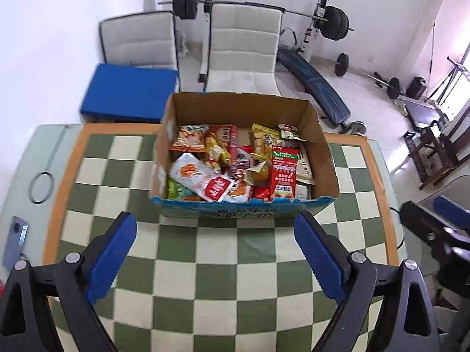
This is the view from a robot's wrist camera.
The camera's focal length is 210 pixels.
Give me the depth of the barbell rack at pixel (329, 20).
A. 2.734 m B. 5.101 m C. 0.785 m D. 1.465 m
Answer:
D
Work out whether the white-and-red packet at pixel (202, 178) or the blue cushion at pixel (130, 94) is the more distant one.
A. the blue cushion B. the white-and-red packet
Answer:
A
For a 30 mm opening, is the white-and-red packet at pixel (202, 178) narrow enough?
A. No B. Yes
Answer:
A
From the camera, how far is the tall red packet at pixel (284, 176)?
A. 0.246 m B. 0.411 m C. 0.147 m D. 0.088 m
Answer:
B
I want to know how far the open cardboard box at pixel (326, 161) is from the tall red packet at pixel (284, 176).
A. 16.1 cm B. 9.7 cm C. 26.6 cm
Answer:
B
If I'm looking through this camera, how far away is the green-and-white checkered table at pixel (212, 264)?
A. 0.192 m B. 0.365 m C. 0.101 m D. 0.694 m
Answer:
B
